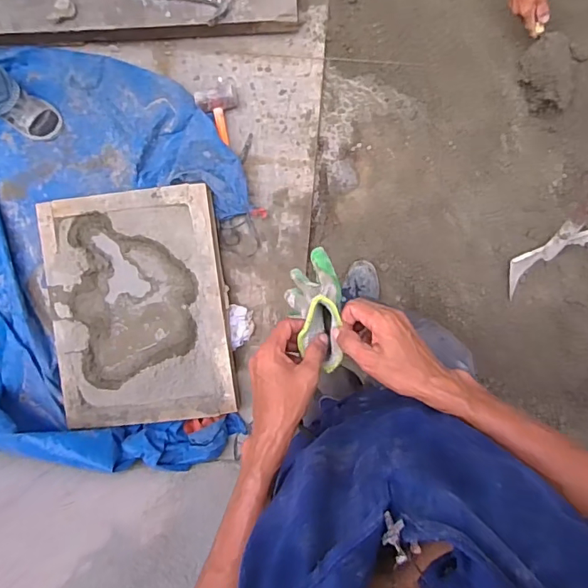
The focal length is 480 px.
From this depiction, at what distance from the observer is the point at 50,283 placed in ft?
4.548

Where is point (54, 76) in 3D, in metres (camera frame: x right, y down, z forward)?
(-0.678, -0.618, 1.381)

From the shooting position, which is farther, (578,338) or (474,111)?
(474,111)

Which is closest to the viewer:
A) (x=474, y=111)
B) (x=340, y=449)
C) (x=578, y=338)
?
(x=340, y=449)

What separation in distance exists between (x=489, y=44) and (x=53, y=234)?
1.319 metres

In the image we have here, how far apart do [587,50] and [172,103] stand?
3.810 ft

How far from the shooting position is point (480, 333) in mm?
1274

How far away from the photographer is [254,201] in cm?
137.6

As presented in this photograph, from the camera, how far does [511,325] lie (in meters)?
1.230

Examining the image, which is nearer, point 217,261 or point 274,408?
point 274,408

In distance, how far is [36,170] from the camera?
141.0cm

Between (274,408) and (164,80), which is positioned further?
(164,80)

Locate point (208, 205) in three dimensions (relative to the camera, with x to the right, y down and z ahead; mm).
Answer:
(-232, -241, 1315)

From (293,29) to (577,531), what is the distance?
1381mm

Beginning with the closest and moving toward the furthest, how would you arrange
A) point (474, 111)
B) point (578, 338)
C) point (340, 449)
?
point (340, 449) → point (578, 338) → point (474, 111)

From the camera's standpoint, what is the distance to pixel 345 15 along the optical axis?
4.351 ft

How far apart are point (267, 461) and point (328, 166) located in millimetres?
1068

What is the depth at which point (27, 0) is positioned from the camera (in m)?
1.296

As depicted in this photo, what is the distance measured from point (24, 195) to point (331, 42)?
98.7cm

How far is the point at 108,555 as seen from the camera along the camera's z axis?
3.186 ft

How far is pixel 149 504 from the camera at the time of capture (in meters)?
1.155

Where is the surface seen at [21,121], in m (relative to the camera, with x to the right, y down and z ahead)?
(-0.763, -0.484, 1.369)

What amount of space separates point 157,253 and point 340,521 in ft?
3.722
